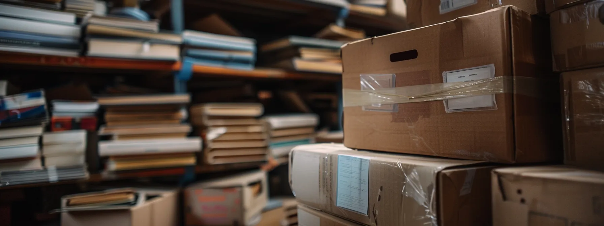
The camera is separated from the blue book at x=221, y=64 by 147.3 centimeters.
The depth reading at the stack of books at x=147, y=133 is 132.2 centimeters.
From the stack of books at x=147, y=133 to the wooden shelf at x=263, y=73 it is 47.6 centimeters.
